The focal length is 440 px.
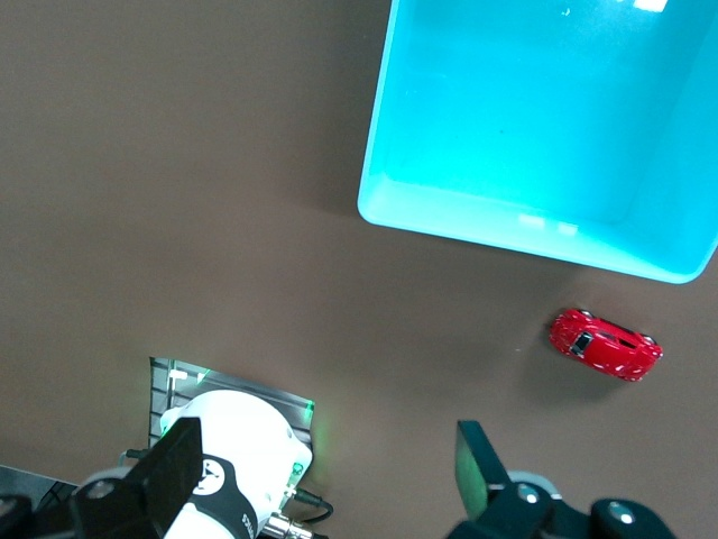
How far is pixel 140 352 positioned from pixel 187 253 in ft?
0.489

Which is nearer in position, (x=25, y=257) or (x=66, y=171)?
(x=66, y=171)

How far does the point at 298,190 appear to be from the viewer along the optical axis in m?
0.404

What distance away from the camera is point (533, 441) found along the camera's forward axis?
49.3 centimetres

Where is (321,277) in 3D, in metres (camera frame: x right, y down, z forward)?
(-0.041, 0.007, 0.439)

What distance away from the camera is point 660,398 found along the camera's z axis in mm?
452

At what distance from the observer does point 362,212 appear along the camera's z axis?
30.0 centimetres

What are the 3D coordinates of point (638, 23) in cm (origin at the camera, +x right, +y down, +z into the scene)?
(20.9, -18.7, 32.5)

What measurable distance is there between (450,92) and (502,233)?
0.423 ft

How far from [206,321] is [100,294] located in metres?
0.123

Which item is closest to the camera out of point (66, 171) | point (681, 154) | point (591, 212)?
point (681, 154)

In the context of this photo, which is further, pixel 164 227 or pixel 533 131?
pixel 164 227

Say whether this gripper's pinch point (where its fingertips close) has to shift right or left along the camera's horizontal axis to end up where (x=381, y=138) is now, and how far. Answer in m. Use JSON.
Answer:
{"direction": "right", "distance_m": 0.026}

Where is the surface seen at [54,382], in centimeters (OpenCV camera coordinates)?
(-38.3, 13.8, 53.6)

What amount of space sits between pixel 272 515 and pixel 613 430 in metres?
0.388

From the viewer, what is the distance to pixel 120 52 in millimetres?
371

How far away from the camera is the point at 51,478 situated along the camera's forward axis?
611 mm

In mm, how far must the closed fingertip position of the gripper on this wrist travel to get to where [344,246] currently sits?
271

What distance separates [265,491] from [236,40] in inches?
17.03

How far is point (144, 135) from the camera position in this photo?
0.398m

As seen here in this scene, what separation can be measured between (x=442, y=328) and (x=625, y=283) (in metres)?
0.177

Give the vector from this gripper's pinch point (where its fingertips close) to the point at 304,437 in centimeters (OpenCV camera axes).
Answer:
(-5.8, 14.1, 36.1)

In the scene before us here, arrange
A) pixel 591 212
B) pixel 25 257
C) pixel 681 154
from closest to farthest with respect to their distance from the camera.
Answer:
1. pixel 681 154
2. pixel 591 212
3. pixel 25 257

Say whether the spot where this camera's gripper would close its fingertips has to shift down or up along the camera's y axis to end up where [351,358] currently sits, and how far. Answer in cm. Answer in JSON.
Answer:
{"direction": "down", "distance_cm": 3.5}

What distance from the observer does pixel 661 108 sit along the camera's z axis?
0.345m

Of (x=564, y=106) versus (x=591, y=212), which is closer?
(x=564, y=106)

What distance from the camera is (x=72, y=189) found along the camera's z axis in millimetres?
428
